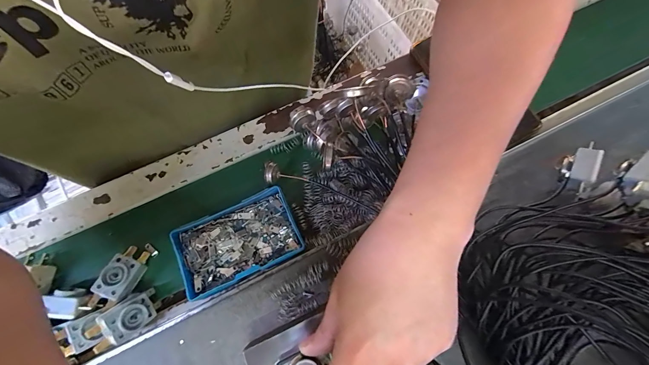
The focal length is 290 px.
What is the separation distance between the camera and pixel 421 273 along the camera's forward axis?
0.163 metres

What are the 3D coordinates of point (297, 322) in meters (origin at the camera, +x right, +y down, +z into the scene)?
(-0.022, 0.114, 0.233)

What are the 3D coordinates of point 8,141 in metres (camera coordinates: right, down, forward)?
(-0.241, -0.031, 0.219)

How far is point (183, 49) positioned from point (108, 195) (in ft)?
0.596

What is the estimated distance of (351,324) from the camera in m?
0.170

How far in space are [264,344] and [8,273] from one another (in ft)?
0.569

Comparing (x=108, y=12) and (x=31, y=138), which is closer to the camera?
(x=108, y=12)

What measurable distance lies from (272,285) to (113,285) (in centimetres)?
14.7

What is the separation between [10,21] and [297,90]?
251mm

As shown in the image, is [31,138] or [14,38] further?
[31,138]

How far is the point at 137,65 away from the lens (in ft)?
0.776

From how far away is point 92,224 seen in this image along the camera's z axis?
0.299 metres

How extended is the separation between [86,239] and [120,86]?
0.544 ft

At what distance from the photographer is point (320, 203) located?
0.299 m

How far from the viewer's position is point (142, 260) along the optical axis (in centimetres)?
28.6

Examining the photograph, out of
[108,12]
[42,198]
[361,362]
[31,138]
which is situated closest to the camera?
[361,362]

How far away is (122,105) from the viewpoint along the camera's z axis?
0.251 meters

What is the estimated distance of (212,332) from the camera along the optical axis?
0.251 m

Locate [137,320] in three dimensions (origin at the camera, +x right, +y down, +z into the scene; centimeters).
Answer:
(-16.8, 12.5, 25.9)

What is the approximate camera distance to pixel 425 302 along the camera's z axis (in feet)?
0.554

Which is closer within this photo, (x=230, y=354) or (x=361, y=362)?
(x=361, y=362)

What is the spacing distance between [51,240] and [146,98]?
0.596 feet

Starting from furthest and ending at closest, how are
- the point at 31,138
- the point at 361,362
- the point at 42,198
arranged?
1. the point at 42,198
2. the point at 31,138
3. the point at 361,362
